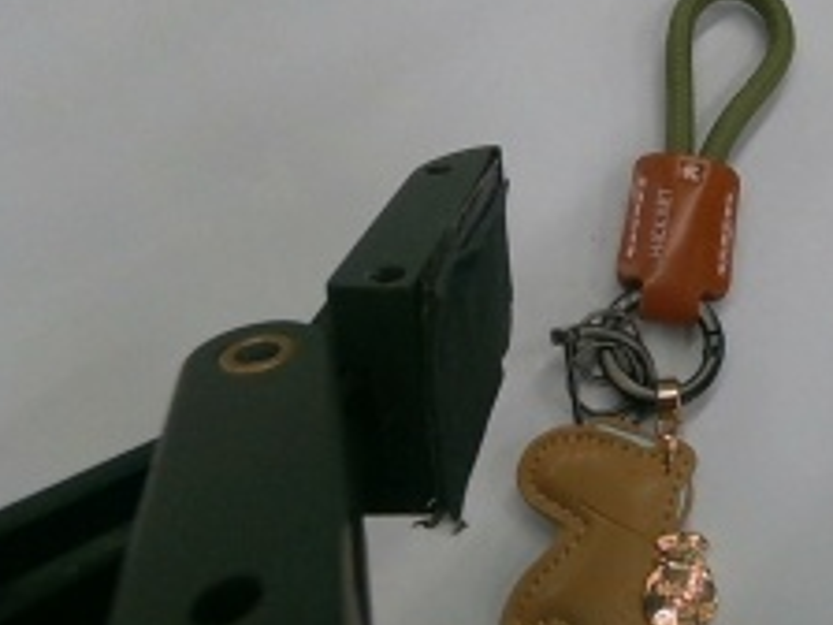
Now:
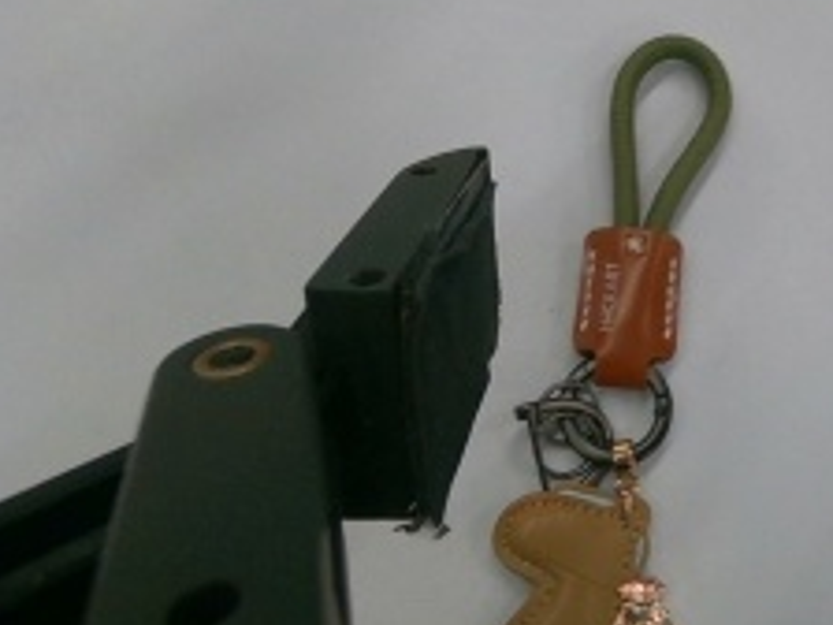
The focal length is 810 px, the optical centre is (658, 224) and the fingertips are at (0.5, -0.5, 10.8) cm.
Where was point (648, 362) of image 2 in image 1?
[700, 297]
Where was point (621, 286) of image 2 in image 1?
[674, 213]
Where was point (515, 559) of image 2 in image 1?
[540, 498]
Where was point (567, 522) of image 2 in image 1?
[602, 462]
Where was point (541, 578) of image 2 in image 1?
[569, 521]
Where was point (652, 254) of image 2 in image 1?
[709, 184]
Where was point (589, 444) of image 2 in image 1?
[630, 380]
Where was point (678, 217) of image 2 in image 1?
[736, 151]
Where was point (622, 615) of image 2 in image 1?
[659, 571]
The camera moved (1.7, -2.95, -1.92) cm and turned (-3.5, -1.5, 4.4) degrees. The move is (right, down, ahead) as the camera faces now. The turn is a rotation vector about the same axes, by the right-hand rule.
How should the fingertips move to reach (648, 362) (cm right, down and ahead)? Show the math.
Same point in image 1: (700, 297)
Lens distortion: small
Corrected for the turn = (700, 297) rotated by (3.5, 1.5, -4.4) degrees = (725, 243)
Shift in y = 243 - 362 = -119 px
Pixels from centre = 243 - 224 = 19 px
Depth = (focal length × move down - pixels from centre × move ahead) / shift = (810 × (-2.95) - 19 × (-1.92)) / (-119) = (-2389.5 - (-36.48)) / (-119) = -2353.02 / (-119) = 19.8 cm
Right of the camera = (x - centre x) × depth / focal length = (648 - 658) × 19.8 / 810 = -0.2 cm
Down from the camera = (y - centre y) × depth / focal length = (362 - 224) × 19.8 / 810 = 3.4 cm
From the fingertips = (right, down, depth) - fingertips = (-0.2, 3.4, 19.8) - (0.5, -0.5, 10.8) = (-0.7, 3.9, 9.0) cm
Between the fingers? no
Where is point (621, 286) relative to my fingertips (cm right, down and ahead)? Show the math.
Same point in image 1: (674, 213)
Lens distortion: small
Corrected for the turn = (674, 213) rotated by (3.5, 1.5, -4.4) degrees = (692, 161)
Shift in y = 161 - 286 = -125 px
Pixels from centre = 161 - 224 = -63 px
Depth = (focal length × move down - pixels from centre × move ahead) / shift = (810 × (-2.95) - (-63) × (-1.92)) / (-125) = (-2389.5 - 120.96) / (-125) = -2510.46 / (-125) = 20.1 cm
Right of the camera = (x - centre x) × depth / focal length = (621 - 658) × 20.1 / 810 = -0.9 cm
Down from the camera = (y - centre y) × depth / focal length = (286 - 224) × 20.1 / 810 = 1.5 cm
From the fingertips = (right, down, depth) - fingertips = (-0.9, 1.5, 20.1) - (0.5, -0.5, 10.8) = (-1.4, 2.0, 9.3) cm
Between the fingers? no
